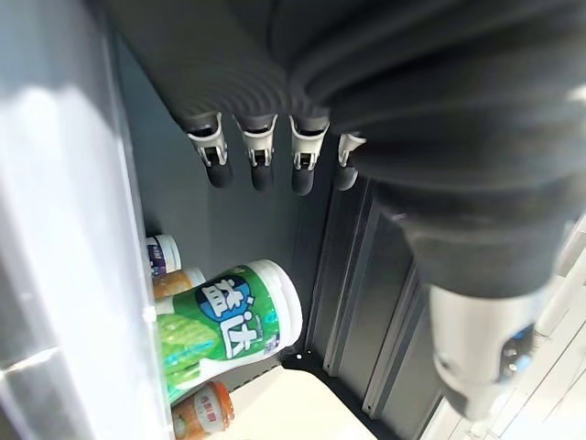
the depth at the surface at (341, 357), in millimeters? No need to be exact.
547
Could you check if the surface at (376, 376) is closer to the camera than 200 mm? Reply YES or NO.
NO
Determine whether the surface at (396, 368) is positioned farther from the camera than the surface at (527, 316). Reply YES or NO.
YES
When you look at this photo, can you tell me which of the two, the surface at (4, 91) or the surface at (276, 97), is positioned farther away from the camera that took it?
surface at (276, 97)
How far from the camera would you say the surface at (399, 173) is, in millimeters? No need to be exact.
56
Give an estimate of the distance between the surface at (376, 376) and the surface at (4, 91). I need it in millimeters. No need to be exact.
537
